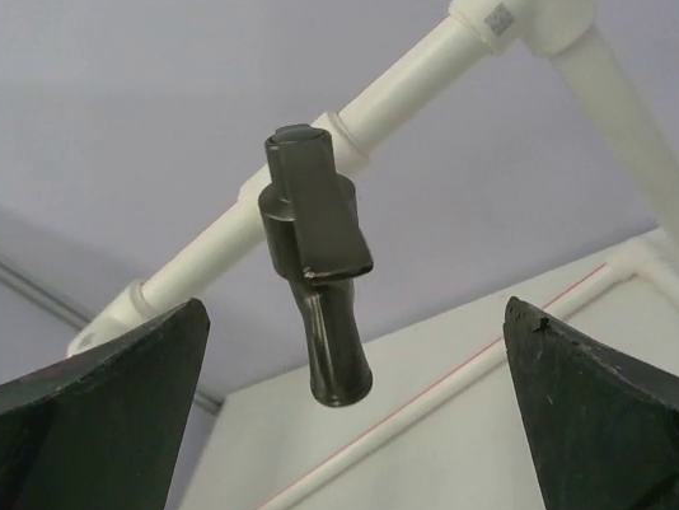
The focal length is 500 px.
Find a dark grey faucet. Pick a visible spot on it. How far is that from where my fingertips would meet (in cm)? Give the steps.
Where the fingertips would meet: pixel (356, 313), depth ≈ 14.9 cm
Dark grey faucet: pixel (319, 251), depth ≈ 10.0 cm
Ahead = object depth - fingertip depth = 10.0 - 14.9 = -4.9 cm
Right of the fingertips ≈ -0.6 cm
Down from the fingertips ≈ -1.9 cm
Total distance = sqrt(ahead^2 + right^2 + down^2) = sqrt((-4.9)^2 + (-0.6)^2 + (-1.9)^2) = 5.3 cm
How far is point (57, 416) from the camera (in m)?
0.075
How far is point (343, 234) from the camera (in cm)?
10.4
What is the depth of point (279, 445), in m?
0.789
